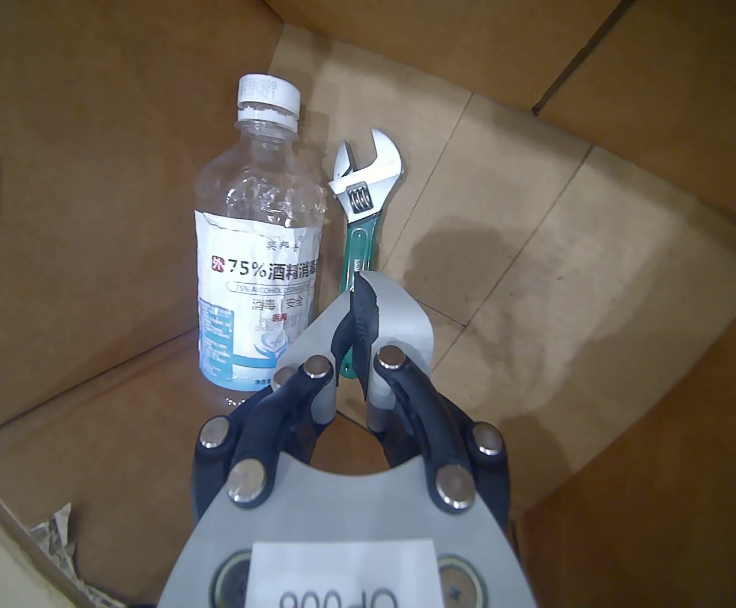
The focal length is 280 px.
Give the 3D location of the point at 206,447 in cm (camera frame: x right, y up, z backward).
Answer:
(-3.7, -3.8, -6.7)

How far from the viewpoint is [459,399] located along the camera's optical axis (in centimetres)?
17.7

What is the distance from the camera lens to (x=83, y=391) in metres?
0.14

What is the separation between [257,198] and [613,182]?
0.553 feet

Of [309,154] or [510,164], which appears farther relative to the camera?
[309,154]

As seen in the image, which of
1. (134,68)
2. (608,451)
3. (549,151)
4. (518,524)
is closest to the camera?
(134,68)

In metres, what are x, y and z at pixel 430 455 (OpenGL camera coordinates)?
(0.017, -0.037, -0.061)

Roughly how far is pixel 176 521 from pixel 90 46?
0.19m

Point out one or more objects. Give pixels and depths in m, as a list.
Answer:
- green-handled wrench [361,235]: 0.159 m

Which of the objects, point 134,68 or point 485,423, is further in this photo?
point 134,68

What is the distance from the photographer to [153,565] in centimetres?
10.3

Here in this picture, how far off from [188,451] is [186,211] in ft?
0.44

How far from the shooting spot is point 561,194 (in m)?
0.13

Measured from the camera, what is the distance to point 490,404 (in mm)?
171

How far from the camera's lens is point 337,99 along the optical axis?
5.86 inches

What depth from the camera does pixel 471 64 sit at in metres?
0.11

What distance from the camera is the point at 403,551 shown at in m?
0.05

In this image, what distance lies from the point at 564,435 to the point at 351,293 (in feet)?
0.53
